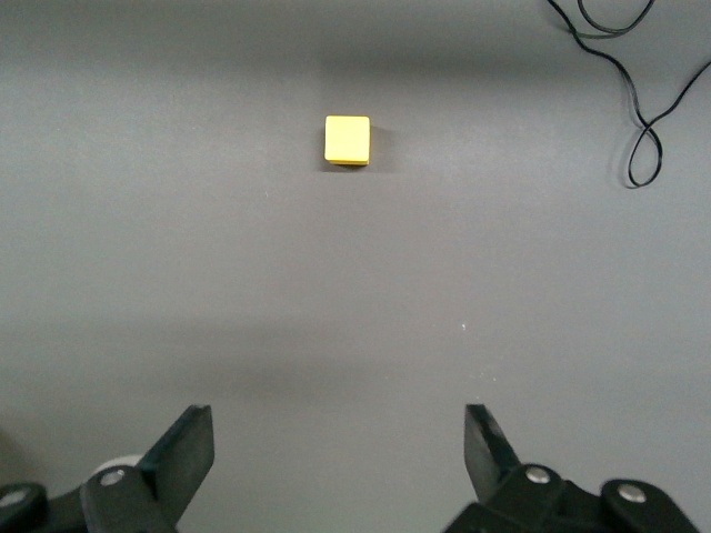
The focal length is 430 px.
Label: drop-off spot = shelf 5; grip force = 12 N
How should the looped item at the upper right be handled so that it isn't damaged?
Lift it gently and untangle it without yanking or bending it sharply.
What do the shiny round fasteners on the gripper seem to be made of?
Silvery metal
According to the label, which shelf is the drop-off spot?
The drop-off spot is shelf 5.
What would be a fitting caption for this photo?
A lone yellow block waits on a plain grey surface in front of an open robot gripper.
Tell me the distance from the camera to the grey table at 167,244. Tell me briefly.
Depth: 56.9 cm.
